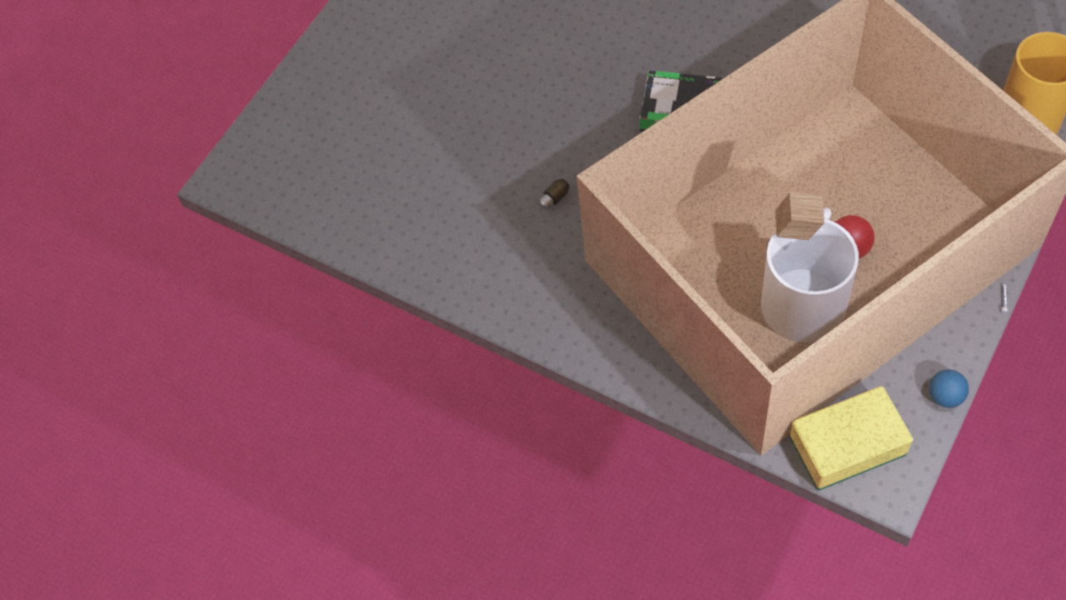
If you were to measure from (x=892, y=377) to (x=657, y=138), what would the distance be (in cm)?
35.2

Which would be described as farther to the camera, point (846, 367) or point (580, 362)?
point (580, 362)

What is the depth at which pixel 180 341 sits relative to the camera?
257.9 centimetres

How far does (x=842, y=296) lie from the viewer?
4.534 ft

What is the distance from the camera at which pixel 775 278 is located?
1374mm

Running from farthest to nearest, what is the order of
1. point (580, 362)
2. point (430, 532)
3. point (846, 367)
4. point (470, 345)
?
point (470, 345) > point (430, 532) > point (580, 362) > point (846, 367)

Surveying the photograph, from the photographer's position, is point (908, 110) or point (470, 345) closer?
point (908, 110)

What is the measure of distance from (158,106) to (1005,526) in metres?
1.865

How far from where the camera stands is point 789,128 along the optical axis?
1586mm

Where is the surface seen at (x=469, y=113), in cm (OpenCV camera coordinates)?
(-7.7, -22.6, 164.2)

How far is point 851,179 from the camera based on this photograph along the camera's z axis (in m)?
1.545

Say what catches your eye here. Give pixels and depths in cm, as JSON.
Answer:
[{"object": "sponge", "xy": [850, 437], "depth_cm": 135.3}, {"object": "mug", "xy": [810, 273], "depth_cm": 148.6}]

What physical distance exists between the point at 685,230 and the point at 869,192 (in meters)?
0.212

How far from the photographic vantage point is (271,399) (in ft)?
8.205

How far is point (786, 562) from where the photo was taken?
2.268 meters

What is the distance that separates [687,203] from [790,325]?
207mm

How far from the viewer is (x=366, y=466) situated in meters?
2.419

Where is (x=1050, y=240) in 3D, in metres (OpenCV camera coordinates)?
(0.963, -0.111, 2.519)
